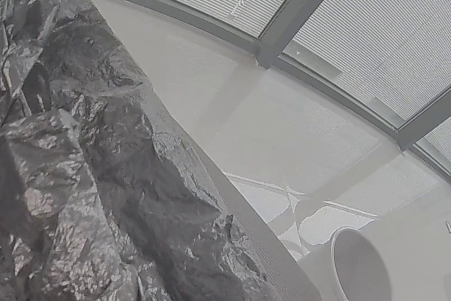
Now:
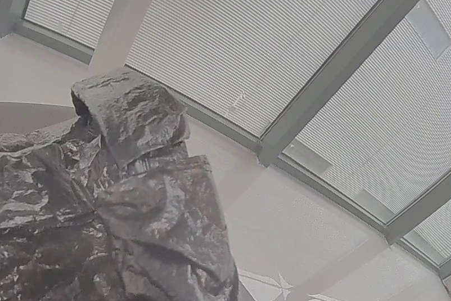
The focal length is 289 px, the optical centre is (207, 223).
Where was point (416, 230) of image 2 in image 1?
[429, 137]
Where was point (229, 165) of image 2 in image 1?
[228, 70]
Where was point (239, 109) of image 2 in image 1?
[238, 14]
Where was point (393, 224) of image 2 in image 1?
[405, 130]
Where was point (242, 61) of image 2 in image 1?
out of view
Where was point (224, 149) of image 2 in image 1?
[221, 54]
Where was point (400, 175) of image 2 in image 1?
[412, 79]
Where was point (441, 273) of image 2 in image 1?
out of view
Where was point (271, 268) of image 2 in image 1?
[279, 175]
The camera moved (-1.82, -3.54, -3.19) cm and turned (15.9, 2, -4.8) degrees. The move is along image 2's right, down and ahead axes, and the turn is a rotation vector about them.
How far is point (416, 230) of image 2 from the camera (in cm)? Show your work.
Match in image 1: (429, 137)
Lens distortion: too large to triangulate
Estimated depth ≈ 219.1 cm
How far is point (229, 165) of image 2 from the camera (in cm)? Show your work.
Match in image 1: (228, 70)
Lens distortion: too large to triangulate
Estimated depth ≈ 131.9 cm
